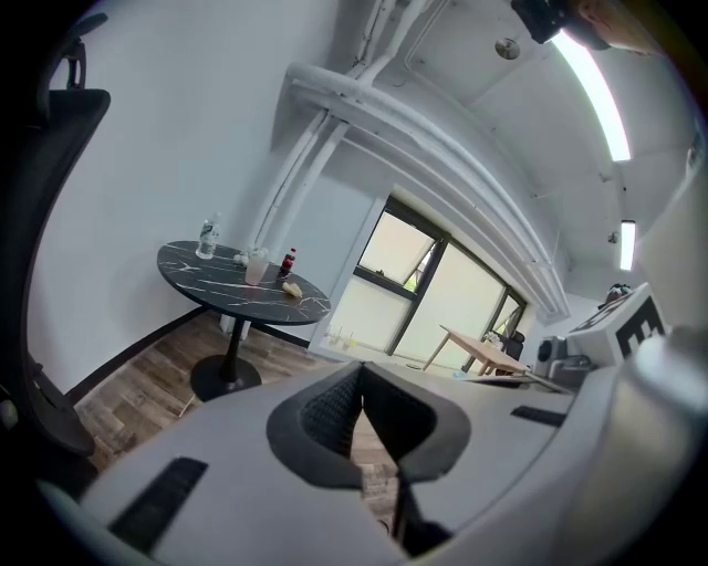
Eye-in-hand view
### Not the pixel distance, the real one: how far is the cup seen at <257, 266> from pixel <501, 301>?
3.4 m

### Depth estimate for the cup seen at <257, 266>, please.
0.6 m

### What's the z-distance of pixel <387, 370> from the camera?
0.1 m

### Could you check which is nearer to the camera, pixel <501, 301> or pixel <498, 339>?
pixel <498, 339>

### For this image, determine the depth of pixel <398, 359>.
2.0 m

